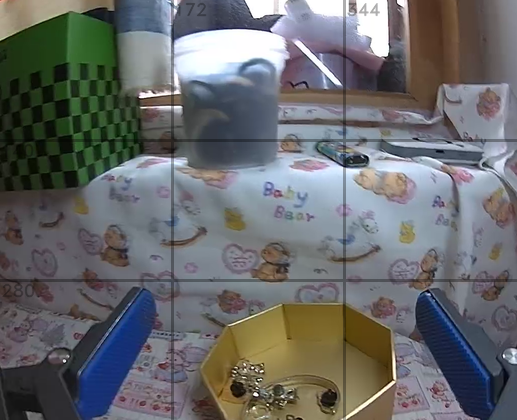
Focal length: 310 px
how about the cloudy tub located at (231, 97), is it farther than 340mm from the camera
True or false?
false
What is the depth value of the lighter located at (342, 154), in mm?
Roughly 231mm.
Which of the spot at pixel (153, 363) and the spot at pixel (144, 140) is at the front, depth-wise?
It looks like the spot at pixel (153, 363) is nearer.
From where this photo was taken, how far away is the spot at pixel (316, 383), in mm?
Its depth is about 187mm.
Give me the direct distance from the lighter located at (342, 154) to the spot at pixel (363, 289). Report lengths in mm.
Somewhere around 111mm.
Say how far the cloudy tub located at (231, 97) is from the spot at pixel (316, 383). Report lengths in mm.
210mm
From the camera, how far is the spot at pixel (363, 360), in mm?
Roughly 201mm.
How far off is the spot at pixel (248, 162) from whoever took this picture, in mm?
It's about 232mm away.
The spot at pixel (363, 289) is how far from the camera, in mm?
I'd say 238mm.
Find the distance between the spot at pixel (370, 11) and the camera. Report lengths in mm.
Looks like 1138mm.
